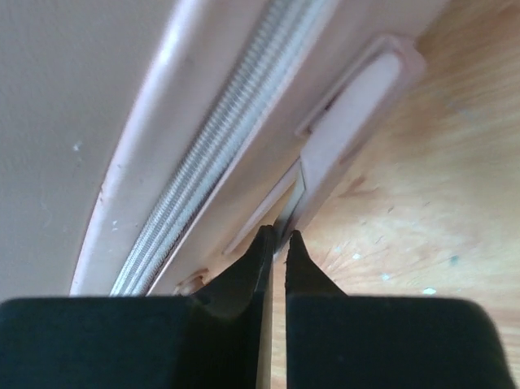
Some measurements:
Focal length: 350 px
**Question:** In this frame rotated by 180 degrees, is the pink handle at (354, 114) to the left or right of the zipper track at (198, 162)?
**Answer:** Left.

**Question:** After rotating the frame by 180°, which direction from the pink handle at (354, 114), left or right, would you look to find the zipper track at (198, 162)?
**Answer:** Right.

